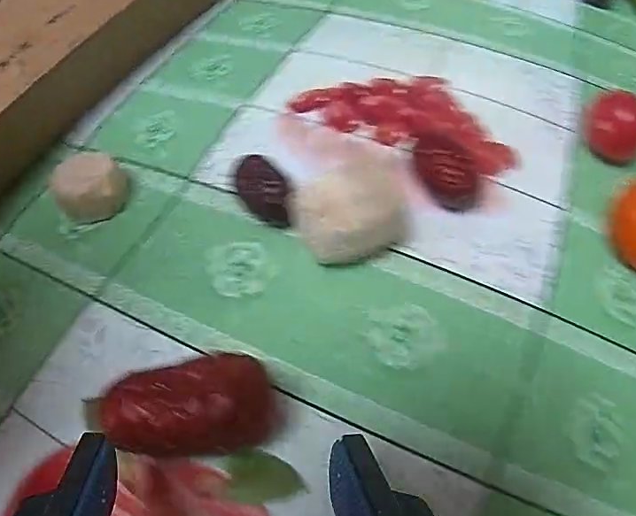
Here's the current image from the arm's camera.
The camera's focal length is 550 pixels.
From the camera's viewpoint, the closer of the spot at (135, 75) and the red tomato at pixel (617, 125) is the red tomato at pixel (617, 125).
In this image, the depth of the red date at pixel (190, 406) is roughly 0.122 m.
The distance from the camera to the spot at (34, 236) is 0.186 m.
